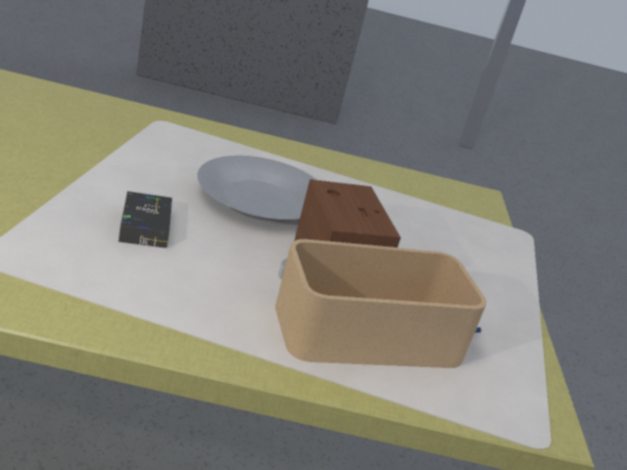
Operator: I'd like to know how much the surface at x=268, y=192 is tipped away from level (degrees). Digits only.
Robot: 0
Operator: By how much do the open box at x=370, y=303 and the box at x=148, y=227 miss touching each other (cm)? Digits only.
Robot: 13.1
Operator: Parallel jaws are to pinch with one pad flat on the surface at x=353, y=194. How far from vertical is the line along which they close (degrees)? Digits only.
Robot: 0
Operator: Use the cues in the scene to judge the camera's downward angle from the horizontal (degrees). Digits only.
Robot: 28
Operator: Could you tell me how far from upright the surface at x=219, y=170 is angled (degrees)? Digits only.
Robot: 61
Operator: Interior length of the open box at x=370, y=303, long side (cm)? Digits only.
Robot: 16.6
